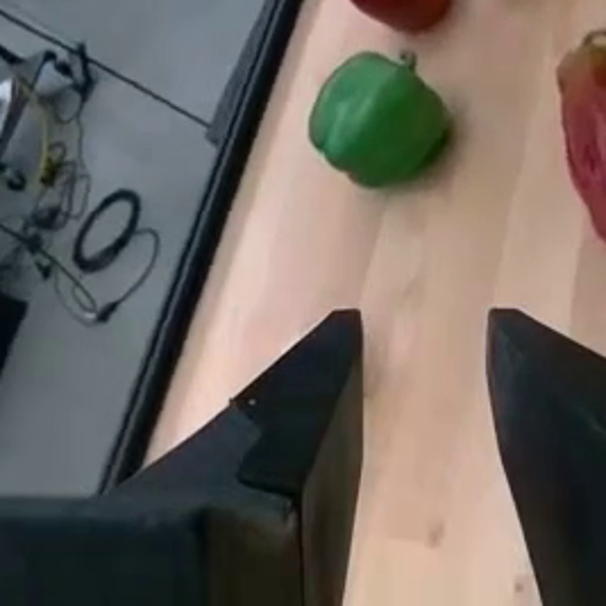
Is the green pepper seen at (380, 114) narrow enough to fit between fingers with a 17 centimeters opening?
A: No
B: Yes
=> B
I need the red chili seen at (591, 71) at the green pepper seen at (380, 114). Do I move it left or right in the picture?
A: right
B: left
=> B
